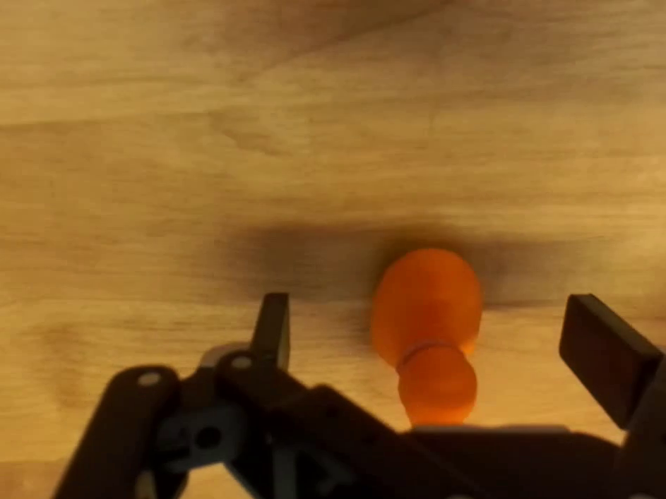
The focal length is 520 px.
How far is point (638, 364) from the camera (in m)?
0.124
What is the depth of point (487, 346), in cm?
19.7
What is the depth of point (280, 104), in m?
0.150
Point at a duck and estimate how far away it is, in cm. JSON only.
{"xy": [429, 303], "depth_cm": 15.4}
